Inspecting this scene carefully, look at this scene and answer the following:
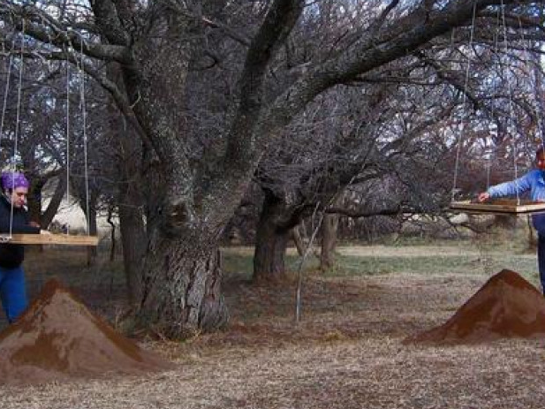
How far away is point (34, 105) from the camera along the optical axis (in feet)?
46.4

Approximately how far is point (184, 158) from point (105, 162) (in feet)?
21.7

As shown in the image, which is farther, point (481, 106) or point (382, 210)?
point (382, 210)

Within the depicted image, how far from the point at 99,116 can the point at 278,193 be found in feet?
16.9

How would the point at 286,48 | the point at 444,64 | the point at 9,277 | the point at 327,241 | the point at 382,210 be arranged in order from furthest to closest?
the point at 327,241
the point at 382,210
the point at 286,48
the point at 444,64
the point at 9,277

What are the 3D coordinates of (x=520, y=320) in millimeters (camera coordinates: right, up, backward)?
(2135, -994, -8230)

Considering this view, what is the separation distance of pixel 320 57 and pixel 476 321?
14.4 feet

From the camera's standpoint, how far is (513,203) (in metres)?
7.22

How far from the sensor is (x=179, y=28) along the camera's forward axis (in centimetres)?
1017

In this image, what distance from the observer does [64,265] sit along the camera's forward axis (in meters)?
28.9

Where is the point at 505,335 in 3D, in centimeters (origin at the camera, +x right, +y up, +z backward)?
(199, -111, -816)

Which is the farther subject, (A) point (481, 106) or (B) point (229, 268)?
(B) point (229, 268)

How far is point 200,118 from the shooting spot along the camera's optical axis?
538 inches

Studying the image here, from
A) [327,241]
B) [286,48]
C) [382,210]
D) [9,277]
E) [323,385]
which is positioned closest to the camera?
[323,385]

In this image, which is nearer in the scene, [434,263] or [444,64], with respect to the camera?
[444,64]

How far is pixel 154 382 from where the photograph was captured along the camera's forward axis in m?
7.21

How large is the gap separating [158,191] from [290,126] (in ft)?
11.2

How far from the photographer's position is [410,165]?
1717 centimetres

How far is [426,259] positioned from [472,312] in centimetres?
1955

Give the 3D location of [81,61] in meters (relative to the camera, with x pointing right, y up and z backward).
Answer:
(-1.74, 1.31, -8.72)

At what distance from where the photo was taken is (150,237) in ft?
35.8

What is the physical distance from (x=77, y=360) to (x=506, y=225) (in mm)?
28582

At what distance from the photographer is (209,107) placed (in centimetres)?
1450
